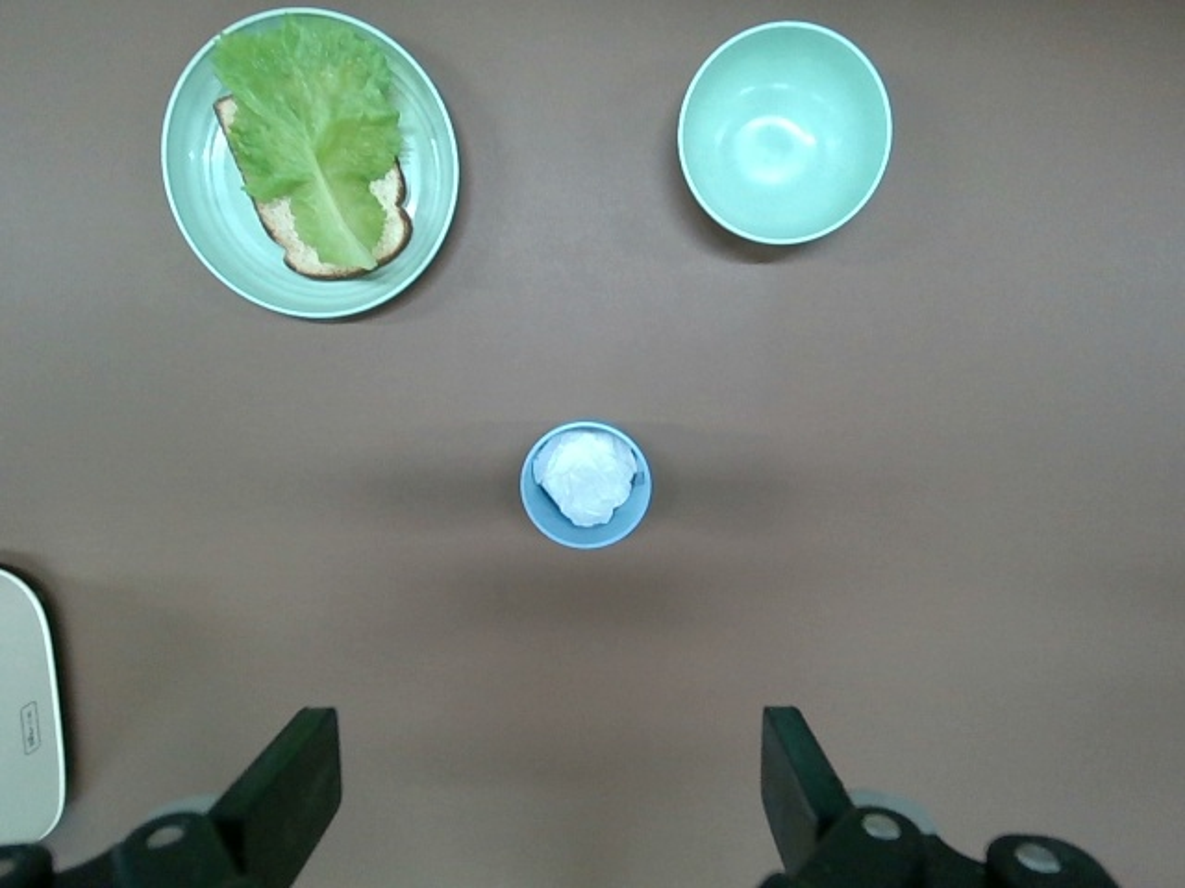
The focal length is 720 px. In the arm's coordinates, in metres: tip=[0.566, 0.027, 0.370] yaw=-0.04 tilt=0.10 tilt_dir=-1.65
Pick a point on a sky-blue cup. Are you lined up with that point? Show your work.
Sky-blue cup: at (541, 507)
Going straight down, the gripper lands at: (584, 452)
Offset right in the image ≈ -0.030 m
Offset up in the image ≈ -0.038 m
Image right, in the arm's axes = (cos(yaw), sin(yaw)) = (cos(-0.04), sin(-0.04)) = (0.999, -0.040)
Image up, in the arm's axes = (-sin(yaw), cos(yaw)) = (0.040, 0.999)
Move = offset right * image right + offset up * image up = -0.030 * (0.999, -0.040) + (-0.038) * (0.040, 0.999) = (-0.031, -0.037) m
Goal = tip + move = (0.566, 0.027) + (-0.031, -0.037) = (0.535, -0.010) m
Length of the move = sqrt((-0.031)^2 + (-0.037)^2) = 0.048 m
Lined up (within 0.02 m)? 0.048 >= 0.02, so no
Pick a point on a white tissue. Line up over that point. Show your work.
White tissue: at (586, 470)
Going straight down, the gripper lands at: (584, 452)
Offset right in the image ≈ 0.001 m
Offset up in the image ≈ -0.013 m
Image right, in the arm's axes = (cos(yaw), sin(yaw)) = (cos(-0.04), sin(-0.04)) = (0.999, -0.040)
Image up, in the arm's axes = (-sin(yaw), cos(yaw)) = (0.040, 0.999)
Move = offset right * image right + offset up * image up = 0.001 * (0.999, -0.040) + (-0.013) * (0.040, 0.999) = (0.000, -0.013) m
Goal = tip + move = (0.566, 0.027) + (0.000, -0.013) = (0.566, 0.014) m
Length of the move = sqrt(0.000^2 + (-0.013)^2) = 0.013 m
Lined up before moving (within 0.02 m)? 0.013 < 0.02, so yes
